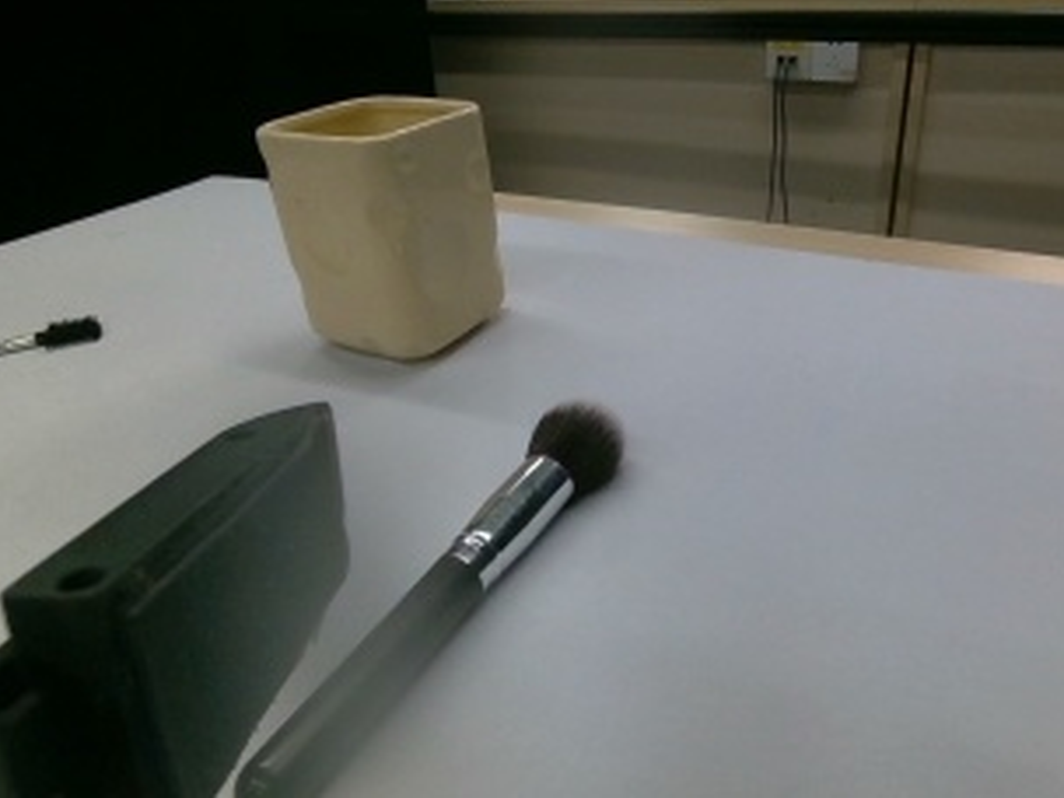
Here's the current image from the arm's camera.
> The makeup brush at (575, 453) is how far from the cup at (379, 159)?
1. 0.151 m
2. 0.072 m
1.
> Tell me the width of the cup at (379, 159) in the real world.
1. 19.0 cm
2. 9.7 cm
2.
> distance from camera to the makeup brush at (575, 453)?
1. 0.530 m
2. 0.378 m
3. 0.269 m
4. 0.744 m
3.
